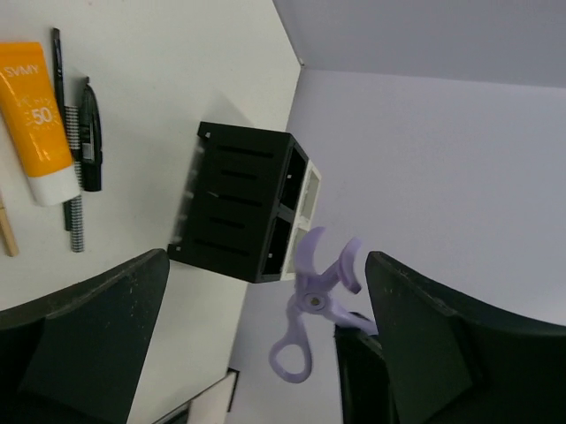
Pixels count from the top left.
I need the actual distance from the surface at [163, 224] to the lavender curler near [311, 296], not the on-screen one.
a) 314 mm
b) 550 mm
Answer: a
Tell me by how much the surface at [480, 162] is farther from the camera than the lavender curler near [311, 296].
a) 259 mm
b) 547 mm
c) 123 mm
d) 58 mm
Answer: b
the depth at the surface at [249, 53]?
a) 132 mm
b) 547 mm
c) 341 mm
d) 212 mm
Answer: b
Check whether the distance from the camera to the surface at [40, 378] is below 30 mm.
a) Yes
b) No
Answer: b
